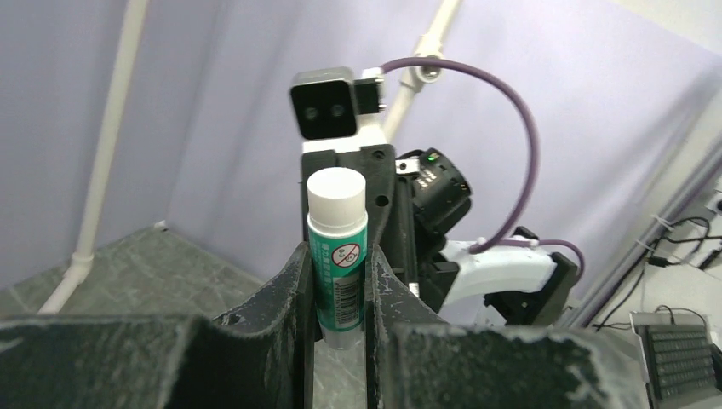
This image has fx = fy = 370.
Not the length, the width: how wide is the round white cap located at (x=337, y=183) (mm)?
17 mm.
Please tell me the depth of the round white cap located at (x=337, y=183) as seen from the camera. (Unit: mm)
112 mm.
